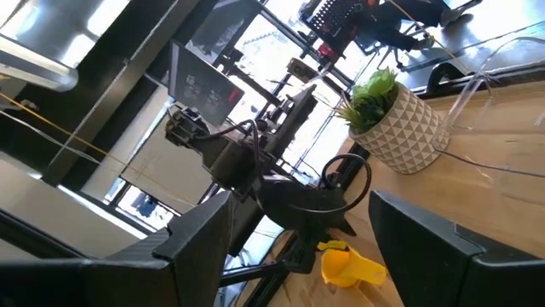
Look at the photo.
| the plant pot at (398, 141) lateral offset from jaws | right 192 mm |
| fingers to the plant pot at (398, 141) forward along the gripper's pointing direction | 347 mm |
